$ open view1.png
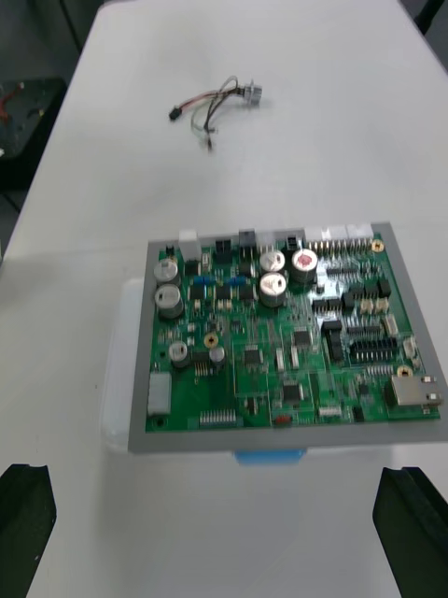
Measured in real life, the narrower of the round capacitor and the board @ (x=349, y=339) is the round capacitor.
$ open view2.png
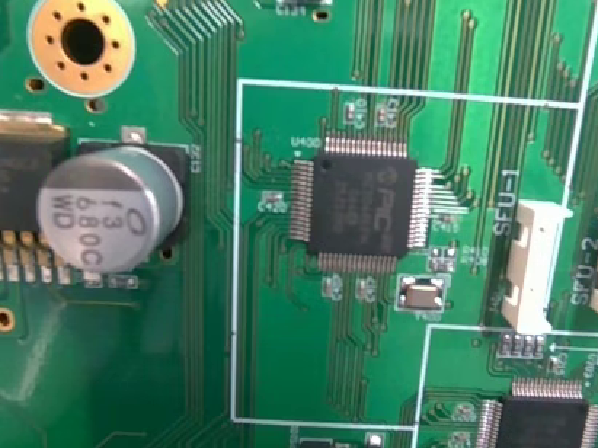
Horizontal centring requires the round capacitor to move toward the right.
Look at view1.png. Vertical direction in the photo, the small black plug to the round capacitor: down.
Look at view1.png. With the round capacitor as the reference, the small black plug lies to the left in the picture.
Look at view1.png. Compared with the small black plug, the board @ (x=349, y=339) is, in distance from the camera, closer.
